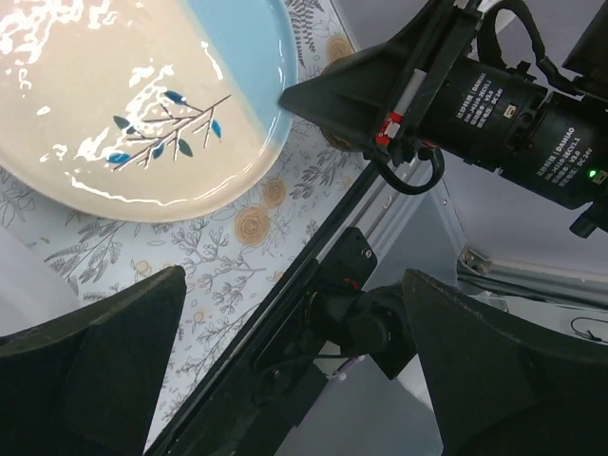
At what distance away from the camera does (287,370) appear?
0.399 metres

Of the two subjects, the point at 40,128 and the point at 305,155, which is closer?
the point at 40,128

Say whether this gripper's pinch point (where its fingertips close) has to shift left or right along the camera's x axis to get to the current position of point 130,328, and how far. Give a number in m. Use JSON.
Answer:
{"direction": "left", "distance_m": 0.044}

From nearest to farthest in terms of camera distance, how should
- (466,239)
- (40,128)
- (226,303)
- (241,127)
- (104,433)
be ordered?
1. (104,433)
2. (40,128)
3. (241,127)
4. (226,303)
5. (466,239)

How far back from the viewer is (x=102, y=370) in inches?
3.45

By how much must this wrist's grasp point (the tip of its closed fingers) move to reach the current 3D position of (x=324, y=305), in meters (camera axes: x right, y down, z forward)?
(0.030, 0.059, 0.238)

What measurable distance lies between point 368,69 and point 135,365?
0.744 ft

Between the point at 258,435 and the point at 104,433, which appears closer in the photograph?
the point at 104,433

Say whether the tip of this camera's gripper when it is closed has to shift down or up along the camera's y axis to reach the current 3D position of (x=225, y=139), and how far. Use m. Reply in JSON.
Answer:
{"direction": "up", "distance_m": 0.082}

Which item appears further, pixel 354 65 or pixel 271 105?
pixel 271 105

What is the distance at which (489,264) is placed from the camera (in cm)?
63.2

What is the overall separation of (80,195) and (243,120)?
0.385 ft

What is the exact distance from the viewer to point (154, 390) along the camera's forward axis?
0.119 m

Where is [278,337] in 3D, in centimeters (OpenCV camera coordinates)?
(-1.8, 11.0, 38.6)

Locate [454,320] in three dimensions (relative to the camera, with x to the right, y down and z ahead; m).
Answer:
(0.043, 0.024, 0.101)

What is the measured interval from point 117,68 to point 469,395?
24.2cm

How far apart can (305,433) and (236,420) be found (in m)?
0.107

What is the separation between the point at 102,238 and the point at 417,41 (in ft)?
0.844

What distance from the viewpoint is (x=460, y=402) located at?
0.098 meters

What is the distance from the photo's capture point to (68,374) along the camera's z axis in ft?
0.246

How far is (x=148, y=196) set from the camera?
0.234 metres

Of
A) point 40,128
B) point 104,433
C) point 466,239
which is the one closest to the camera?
point 104,433

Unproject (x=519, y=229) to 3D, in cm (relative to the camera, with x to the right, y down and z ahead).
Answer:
(33.4, -0.3, 55.4)

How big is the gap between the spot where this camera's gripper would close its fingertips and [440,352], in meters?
0.062

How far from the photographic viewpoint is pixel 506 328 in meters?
0.085

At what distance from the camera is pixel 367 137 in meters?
0.242

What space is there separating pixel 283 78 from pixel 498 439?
0.257 m
